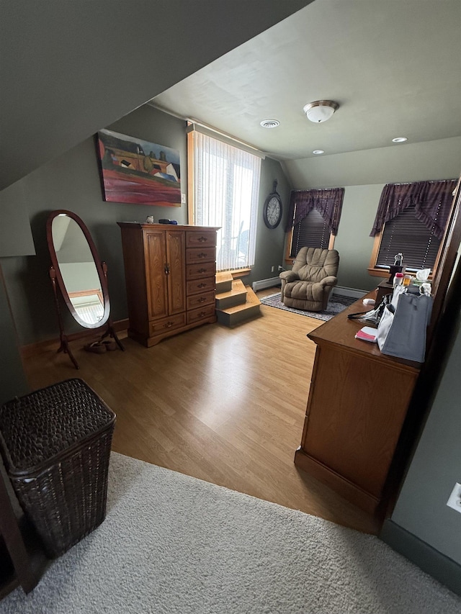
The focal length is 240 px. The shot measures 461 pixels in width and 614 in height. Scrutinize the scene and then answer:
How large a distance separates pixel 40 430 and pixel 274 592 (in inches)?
42.0

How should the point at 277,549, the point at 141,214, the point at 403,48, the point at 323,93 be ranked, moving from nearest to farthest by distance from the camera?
the point at 277,549 < the point at 403,48 < the point at 323,93 < the point at 141,214

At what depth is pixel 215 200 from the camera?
3506mm

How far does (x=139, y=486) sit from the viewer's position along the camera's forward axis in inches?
48.2

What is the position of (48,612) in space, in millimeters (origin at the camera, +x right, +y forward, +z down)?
(-623, 820, 1048)

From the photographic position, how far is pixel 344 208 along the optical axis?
4.67 meters

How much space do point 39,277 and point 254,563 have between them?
2.60 m

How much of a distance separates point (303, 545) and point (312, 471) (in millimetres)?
342

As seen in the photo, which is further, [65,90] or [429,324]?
[429,324]

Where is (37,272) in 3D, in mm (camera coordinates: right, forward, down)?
(-1771, 2193, -317)

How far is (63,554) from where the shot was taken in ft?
3.17

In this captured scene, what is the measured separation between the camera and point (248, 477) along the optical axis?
1.29 m

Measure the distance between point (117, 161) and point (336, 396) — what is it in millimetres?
2830

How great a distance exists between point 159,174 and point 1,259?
175cm

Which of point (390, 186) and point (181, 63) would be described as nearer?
point (181, 63)

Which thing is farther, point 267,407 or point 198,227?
point 198,227

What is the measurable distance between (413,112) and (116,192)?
10.6ft

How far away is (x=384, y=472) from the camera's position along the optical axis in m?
1.08

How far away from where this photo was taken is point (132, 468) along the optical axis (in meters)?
1.31

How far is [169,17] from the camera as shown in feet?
1.57

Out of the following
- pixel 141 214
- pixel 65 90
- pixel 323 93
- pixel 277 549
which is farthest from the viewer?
pixel 141 214

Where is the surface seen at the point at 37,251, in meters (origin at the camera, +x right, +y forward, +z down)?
(-1.73, 2.14, -0.50)

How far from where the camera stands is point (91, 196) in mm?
2375
